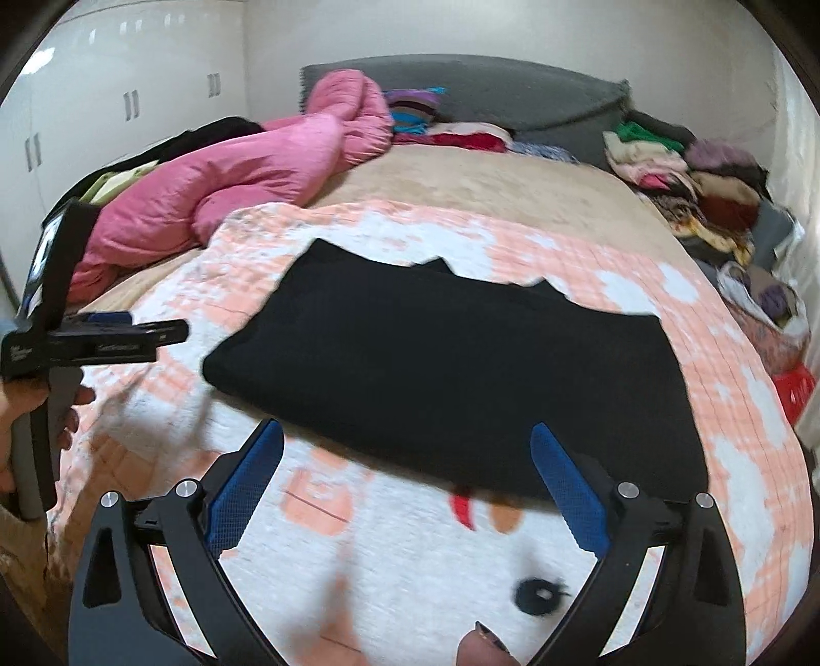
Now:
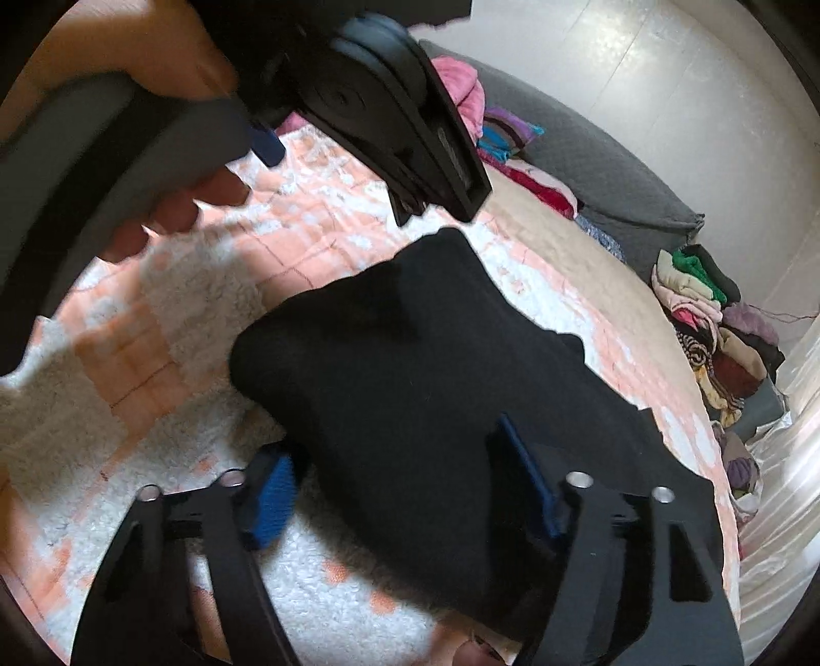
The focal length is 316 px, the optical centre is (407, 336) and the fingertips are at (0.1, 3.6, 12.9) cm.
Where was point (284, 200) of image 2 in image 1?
[225, 277]
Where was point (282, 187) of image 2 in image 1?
[221, 270]
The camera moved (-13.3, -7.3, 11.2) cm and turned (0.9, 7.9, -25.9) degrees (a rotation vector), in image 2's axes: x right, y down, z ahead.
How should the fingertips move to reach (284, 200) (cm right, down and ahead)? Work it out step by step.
Match in image 1: (225, 277)
Lens distortion: too large to triangulate
Depth ≈ 22.1 cm
Right of the camera ≈ -9.8 cm
Down from the camera ≈ -10.9 cm
Offset = (right, down, depth) − fingertips = (-9.8, -10.9, 22.1) − (0.1, 3.6, 12.9) = (-9.9, -14.5, 9.2) cm
Between the fingers? no
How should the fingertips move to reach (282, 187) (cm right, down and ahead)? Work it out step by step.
Match in image 1: (221, 270)
Lens distortion: too large to triangulate
Depth ≈ 22.7 cm
Right of the camera ≈ -10.4 cm
Down from the camera ≈ -12.4 cm
Offset = (right, down, depth) − fingertips = (-10.4, -12.4, 22.7) − (0.1, 3.6, 12.9) = (-10.5, -16.0, 9.8) cm
Between the fingers? no
